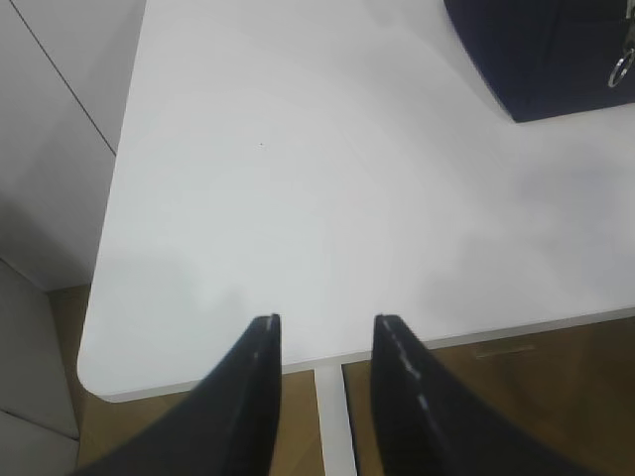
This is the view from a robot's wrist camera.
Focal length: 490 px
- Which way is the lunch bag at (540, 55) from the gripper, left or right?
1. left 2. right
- 2
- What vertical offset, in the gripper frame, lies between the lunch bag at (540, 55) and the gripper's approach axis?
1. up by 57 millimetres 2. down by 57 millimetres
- 1
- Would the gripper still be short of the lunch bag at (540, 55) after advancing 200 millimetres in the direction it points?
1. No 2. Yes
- 2
